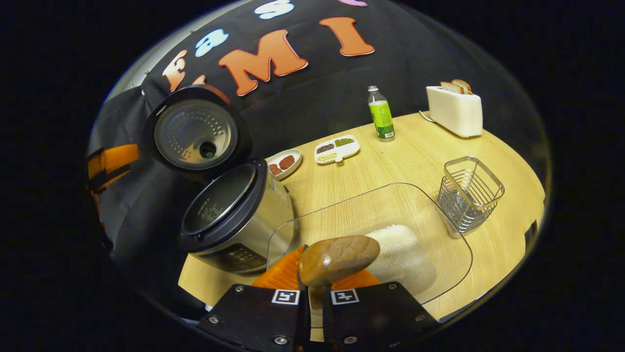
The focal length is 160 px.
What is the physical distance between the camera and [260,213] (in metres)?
0.212

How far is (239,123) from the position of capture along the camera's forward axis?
277 mm

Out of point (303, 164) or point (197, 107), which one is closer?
point (197, 107)

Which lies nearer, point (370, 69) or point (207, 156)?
point (207, 156)

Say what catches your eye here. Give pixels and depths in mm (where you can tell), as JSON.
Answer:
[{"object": "wire chopstick holder", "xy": [468, 193]}, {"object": "clear tray", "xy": [440, 215]}, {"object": "wooden spoon", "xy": [339, 259]}, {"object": "wooden table", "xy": [405, 156], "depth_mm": 388}]

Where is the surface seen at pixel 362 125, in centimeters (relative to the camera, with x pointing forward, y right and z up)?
(70.1, 23.7, 29.7)

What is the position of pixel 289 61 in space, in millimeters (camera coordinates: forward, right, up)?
(499, -108, 590)

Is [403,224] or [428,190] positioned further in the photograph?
[428,190]

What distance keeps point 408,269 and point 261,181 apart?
28.6cm

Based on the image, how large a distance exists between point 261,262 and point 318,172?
36.5 centimetres

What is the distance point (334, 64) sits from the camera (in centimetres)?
50.4

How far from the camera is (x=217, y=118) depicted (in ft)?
0.809

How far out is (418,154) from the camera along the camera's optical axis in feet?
1.205

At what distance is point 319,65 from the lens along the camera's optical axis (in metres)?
0.513

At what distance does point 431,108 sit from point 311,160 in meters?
0.551

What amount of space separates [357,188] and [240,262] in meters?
0.311

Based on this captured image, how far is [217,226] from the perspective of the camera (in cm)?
18.5

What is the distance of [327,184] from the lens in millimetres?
439
